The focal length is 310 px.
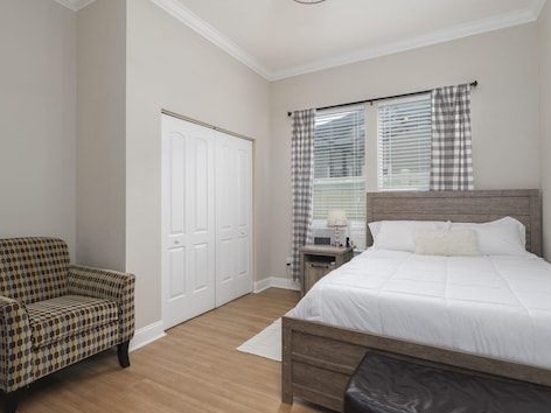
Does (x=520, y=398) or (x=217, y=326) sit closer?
(x=520, y=398)

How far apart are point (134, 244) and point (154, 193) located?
481mm

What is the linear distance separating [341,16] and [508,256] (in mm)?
2734

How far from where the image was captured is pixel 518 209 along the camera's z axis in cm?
291

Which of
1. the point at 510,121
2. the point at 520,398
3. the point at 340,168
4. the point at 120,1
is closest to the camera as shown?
the point at 520,398

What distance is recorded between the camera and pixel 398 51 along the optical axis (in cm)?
354

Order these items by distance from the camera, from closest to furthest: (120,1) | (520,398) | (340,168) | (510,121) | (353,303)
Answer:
(520,398), (353,303), (120,1), (510,121), (340,168)

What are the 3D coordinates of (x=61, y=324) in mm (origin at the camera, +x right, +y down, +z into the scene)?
(-1300, 719, 1923)

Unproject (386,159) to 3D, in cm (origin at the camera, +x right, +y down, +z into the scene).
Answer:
(135, -58, 366)

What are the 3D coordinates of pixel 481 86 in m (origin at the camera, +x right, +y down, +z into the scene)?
(2.17, -1.26, 3.14)

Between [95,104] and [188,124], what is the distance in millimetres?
824

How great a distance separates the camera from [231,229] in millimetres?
3829

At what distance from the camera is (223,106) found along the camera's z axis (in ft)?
11.8

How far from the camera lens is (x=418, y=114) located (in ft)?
11.4

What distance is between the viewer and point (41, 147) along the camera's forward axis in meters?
2.66

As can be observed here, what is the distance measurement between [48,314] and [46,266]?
2.36 ft

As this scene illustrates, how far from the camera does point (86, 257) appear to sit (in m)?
2.82

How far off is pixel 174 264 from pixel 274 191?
186 cm

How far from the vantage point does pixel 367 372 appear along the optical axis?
4.56 feet

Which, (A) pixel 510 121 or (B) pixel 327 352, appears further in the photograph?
(A) pixel 510 121

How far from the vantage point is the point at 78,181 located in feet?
9.45

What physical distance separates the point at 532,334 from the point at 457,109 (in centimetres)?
262
